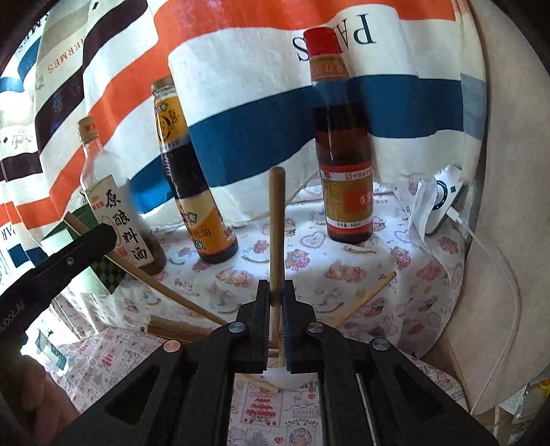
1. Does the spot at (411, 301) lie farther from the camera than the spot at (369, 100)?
Yes.
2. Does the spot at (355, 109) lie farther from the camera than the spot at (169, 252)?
No.
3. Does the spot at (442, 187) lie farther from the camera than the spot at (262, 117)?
Yes.
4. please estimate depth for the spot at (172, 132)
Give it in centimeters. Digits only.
18.9
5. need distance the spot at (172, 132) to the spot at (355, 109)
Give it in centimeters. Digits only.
19.3
